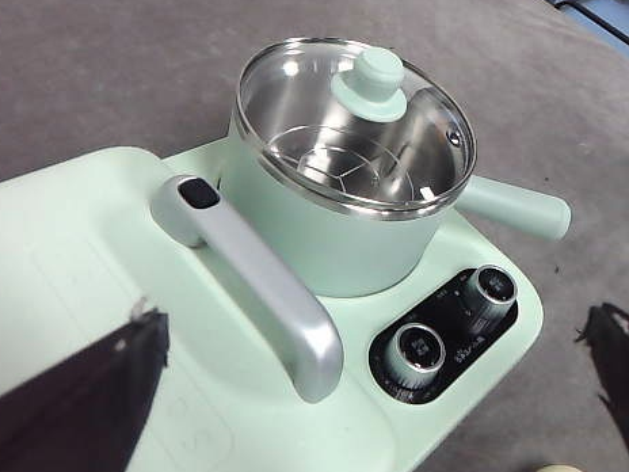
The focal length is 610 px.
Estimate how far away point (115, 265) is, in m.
0.33
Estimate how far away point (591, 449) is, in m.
0.44
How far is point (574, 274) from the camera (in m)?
0.56
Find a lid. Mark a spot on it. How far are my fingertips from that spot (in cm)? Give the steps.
Where the fingertips would meet: pixel (385, 326), depth ≈ 12.3 cm
Lid: pixel (392, 153), depth ≈ 38.7 cm
Forward = object depth - fingertip depth = 38.7 - 12.3 = 26.4 cm
Right of the fingertips ≈ 0.7 cm
Down from the fingertips ≈ -4.5 cm
Distance = sqrt(forward^2 + right^2 + down^2) = sqrt(26.4^2 + 0.7^2 + (-4.5)^2) = 26.8 cm
